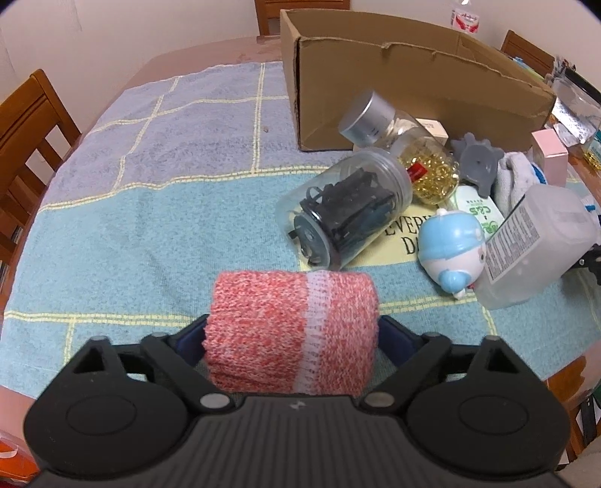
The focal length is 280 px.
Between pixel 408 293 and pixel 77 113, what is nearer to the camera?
pixel 408 293

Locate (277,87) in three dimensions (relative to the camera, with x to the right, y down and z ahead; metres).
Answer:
(-0.027, -0.224, 0.332)

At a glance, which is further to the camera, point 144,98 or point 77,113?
point 77,113

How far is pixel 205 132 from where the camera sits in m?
0.269

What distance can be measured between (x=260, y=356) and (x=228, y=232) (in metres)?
0.105

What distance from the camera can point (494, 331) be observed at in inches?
5.87

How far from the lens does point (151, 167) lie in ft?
0.789

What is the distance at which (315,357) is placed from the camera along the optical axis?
0.380 feet

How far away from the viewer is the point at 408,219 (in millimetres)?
202

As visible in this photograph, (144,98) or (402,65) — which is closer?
(402,65)

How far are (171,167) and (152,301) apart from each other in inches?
5.37

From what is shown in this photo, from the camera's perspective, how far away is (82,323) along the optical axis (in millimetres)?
154

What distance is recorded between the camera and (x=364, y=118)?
0.157 meters

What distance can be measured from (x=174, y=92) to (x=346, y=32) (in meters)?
0.268

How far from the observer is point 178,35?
0.837 metres

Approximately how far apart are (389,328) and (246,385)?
73mm

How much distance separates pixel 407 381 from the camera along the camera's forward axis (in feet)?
0.221

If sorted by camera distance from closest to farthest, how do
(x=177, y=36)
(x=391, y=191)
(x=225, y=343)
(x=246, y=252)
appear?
(x=225, y=343)
(x=391, y=191)
(x=246, y=252)
(x=177, y=36)

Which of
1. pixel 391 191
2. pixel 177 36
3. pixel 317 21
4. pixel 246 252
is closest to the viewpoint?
pixel 391 191

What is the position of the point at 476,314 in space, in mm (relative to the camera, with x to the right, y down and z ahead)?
(120, 42, 157)

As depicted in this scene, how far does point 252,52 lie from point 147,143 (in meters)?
0.340

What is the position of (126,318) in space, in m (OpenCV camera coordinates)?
(-0.113, 0.044, 0.157)

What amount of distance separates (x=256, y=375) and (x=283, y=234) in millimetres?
102
